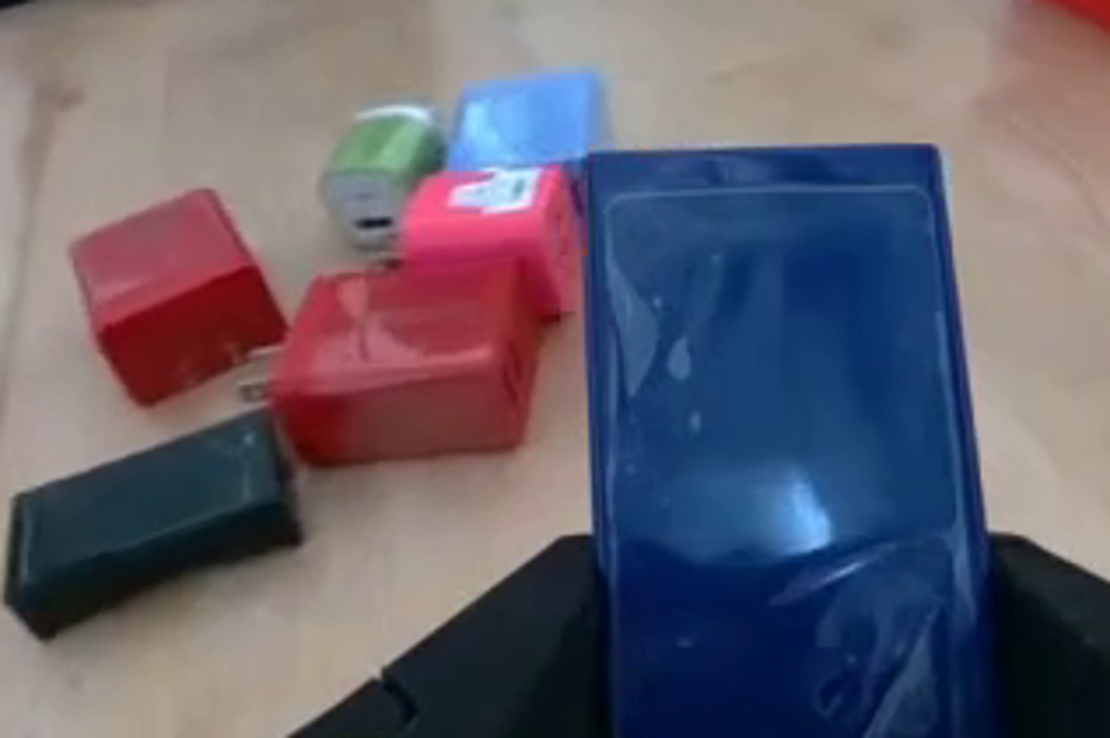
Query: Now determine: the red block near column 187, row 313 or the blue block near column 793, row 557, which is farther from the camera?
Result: red block
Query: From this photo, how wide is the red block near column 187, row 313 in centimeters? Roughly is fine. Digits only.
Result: 4
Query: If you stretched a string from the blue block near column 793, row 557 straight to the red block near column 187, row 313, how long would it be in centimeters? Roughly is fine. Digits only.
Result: 24
